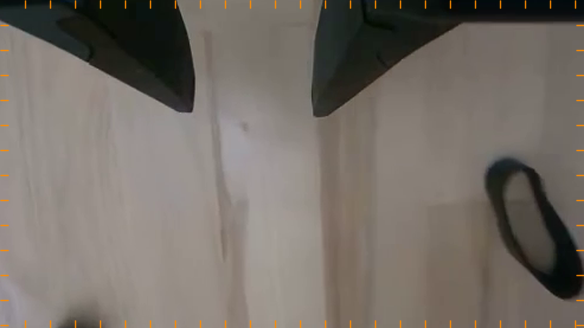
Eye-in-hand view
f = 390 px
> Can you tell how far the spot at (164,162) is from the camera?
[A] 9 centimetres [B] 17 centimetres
B
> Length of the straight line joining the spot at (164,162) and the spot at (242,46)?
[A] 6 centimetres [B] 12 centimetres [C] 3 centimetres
A
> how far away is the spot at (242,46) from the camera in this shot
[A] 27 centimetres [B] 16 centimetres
B
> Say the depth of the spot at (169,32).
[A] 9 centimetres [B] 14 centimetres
A
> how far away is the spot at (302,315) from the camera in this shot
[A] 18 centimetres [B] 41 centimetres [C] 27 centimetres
A
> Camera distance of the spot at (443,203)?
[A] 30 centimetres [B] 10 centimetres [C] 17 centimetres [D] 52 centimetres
C
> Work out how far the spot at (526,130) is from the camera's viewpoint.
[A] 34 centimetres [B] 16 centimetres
B
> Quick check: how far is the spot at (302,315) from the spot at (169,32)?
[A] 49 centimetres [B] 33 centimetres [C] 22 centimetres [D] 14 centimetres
D
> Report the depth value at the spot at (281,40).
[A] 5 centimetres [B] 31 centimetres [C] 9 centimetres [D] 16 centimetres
D
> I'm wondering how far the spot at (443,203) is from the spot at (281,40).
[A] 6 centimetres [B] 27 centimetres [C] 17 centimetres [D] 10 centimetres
D
